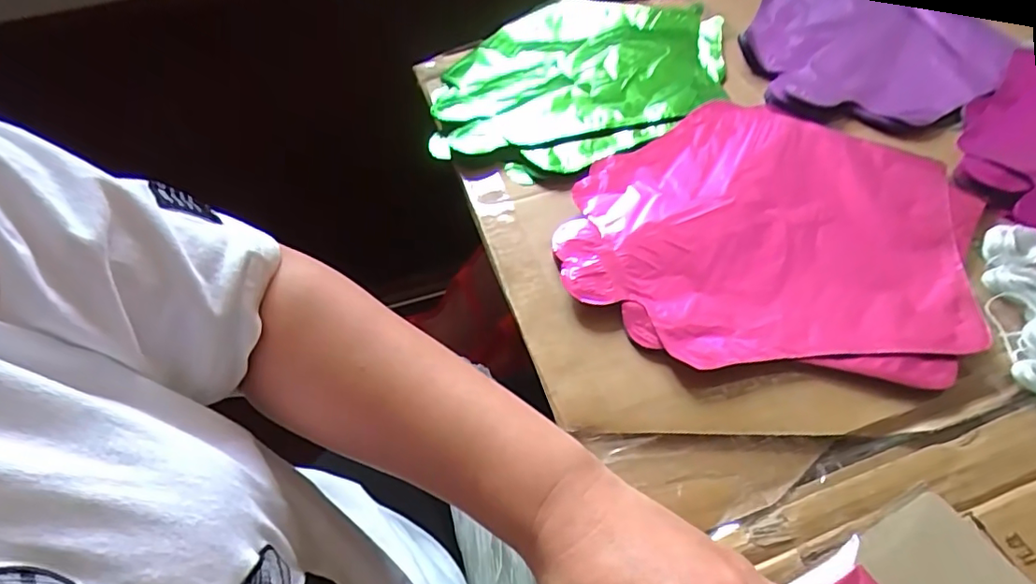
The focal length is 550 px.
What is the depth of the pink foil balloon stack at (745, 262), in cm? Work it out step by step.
Edge pixels: (553, 248), (971, 284)
Physical span ≈ 27.4 cm
Span in pixels = √((971 − 553)² + (284 − 248)²) = 420 px
Distance from the camera = focal length × physical span ÷ span in pixels = 550 × 27.4 ÷ 420 = 35.9 cm
